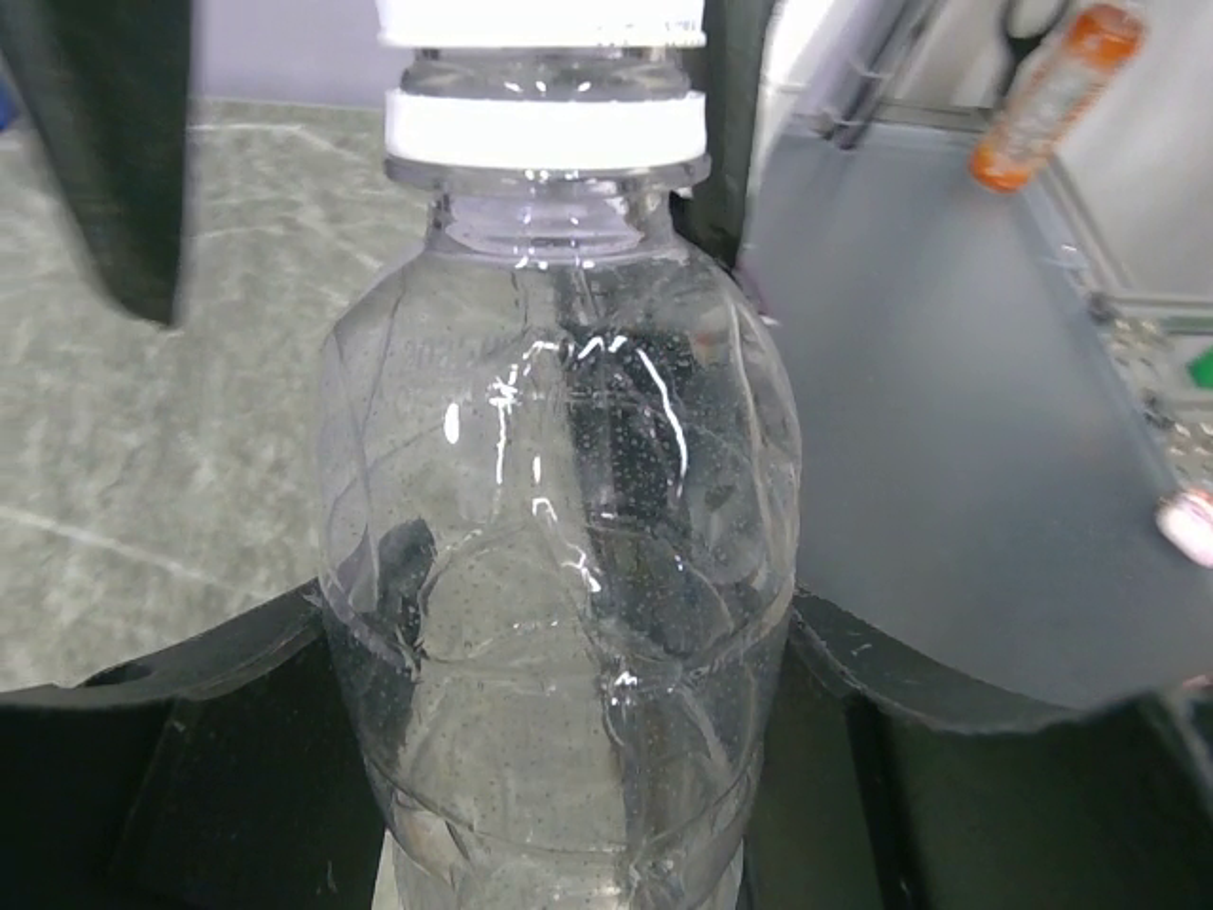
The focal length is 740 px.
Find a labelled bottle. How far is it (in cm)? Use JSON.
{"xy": [1105, 36], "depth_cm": 64.8}
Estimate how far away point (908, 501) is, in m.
0.570
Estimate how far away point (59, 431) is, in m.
0.476
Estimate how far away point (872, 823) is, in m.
0.061
